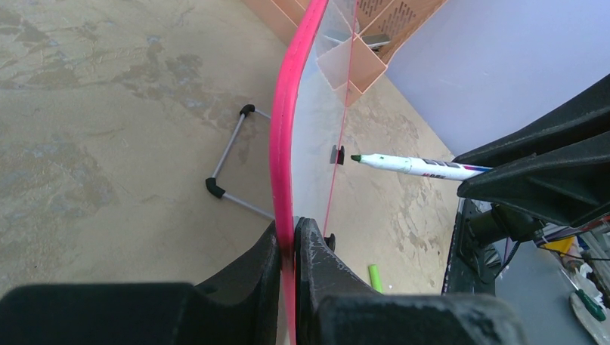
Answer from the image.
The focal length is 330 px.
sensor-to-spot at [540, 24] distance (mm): 685
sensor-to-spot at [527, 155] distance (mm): 184
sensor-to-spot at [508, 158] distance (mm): 188
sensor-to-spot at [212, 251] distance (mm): 327
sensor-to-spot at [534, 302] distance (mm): 706
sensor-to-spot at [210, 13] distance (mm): 518
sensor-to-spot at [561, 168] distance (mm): 177
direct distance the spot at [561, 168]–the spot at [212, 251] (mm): 291
